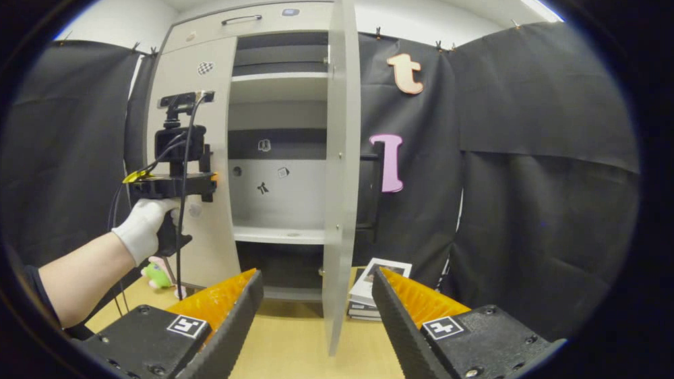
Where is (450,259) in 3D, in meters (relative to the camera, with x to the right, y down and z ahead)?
(0.712, 0.481, 1.147)

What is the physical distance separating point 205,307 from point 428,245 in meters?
1.23

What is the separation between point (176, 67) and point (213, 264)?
0.64 m

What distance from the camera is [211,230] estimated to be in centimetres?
47.4

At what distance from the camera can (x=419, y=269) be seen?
1167 millimetres

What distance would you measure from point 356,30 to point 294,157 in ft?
1.97

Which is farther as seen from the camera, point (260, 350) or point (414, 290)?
point (260, 350)

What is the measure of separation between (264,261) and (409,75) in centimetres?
122.5

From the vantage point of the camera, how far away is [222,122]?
0.42m

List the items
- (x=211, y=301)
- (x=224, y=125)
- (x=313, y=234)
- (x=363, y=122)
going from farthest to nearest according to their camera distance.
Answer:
(x=363, y=122) > (x=313, y=234) > (x=224, y=125) > (x=211, y=301)

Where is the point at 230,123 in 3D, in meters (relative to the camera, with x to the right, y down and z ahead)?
(-0.387, -0.279, 0.698)

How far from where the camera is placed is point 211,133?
419 mm

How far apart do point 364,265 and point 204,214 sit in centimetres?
89.2

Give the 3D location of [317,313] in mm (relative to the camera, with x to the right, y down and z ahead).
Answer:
(-63, 528, 686)

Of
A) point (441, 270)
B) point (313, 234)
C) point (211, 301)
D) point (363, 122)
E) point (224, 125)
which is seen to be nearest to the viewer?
point (211, 301)

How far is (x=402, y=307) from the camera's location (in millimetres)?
96

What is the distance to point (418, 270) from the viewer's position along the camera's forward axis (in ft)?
3.83

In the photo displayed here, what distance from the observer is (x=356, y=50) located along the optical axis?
0.645ft

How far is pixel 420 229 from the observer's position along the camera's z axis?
3.592 feet

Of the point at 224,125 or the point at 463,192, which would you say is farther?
the point at 463,192

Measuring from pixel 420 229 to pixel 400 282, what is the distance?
1.07 metres

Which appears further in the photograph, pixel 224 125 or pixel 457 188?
pixel 457 188

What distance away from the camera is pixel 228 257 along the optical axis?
498mm
